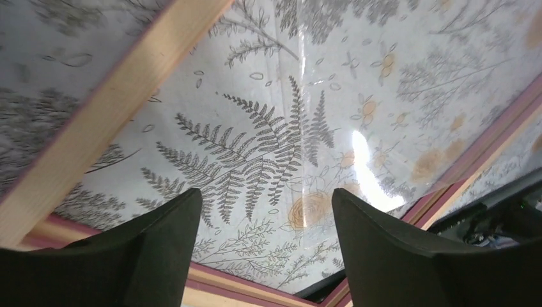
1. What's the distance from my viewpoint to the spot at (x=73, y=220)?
0.152 m
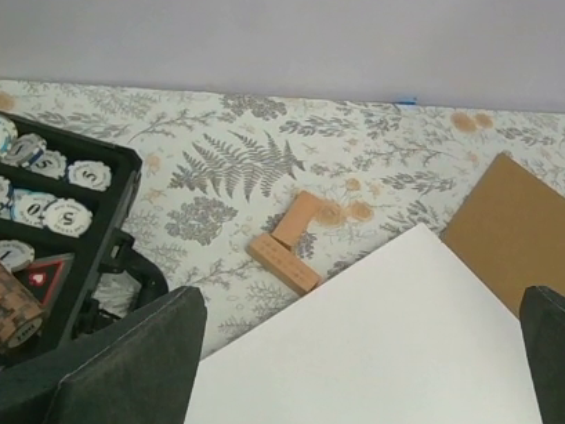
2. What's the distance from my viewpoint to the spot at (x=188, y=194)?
0.634 m
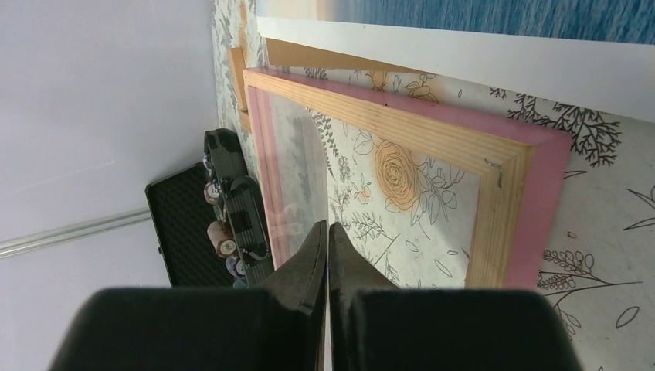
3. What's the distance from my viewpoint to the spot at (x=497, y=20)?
0.107 m
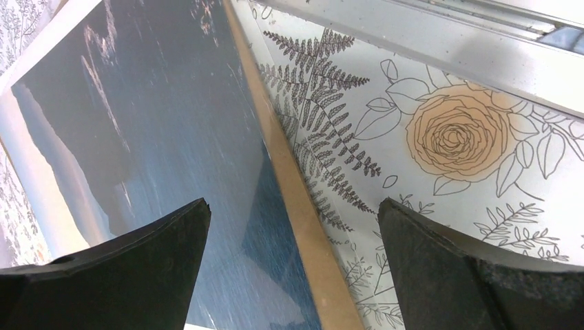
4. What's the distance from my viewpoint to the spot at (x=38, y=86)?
0.291 m
